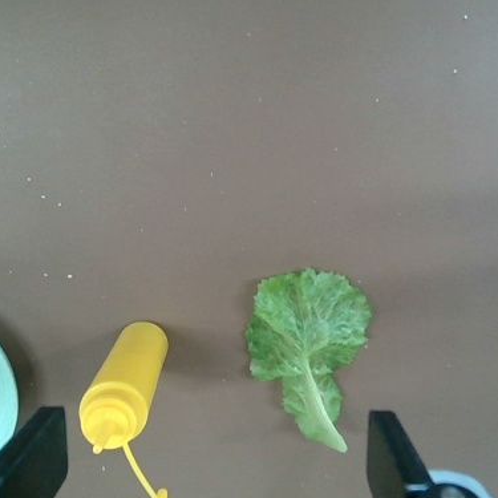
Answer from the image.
Along the image's horizontal, which way should someone push the lettuce to move it toward the bottle seen at (114, 405), right or left?
=> left
In which direction, leftward or rightward from the camera, would a sideways sweep of the lettuce bring it into contact with the bottle seen at (114, 405)?
=> leftward
Reading the photo row by row from the bottom, which of the lettuce or the bottle seen at (114, 405) would you reach first?
=> the bottle
